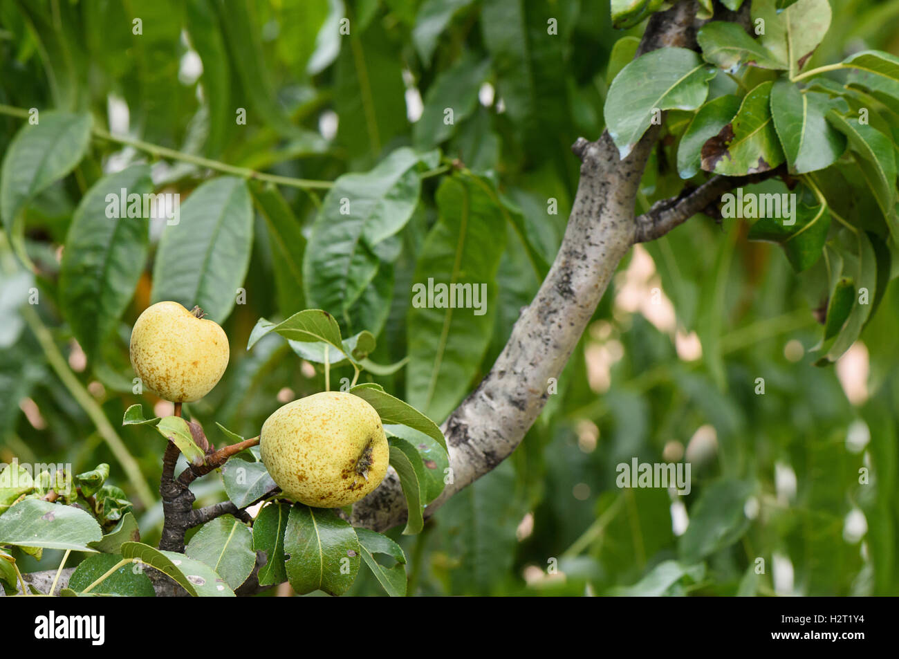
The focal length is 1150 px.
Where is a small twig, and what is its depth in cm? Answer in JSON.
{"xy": [214, 460], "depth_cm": 54.3}
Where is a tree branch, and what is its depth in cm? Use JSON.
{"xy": [689, 204], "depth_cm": 66.9}
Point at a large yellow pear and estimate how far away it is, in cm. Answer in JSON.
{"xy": [326, 449], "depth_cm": 52.4}
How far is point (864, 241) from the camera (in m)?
0.704
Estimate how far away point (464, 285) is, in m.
0.884
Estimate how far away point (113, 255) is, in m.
0.916
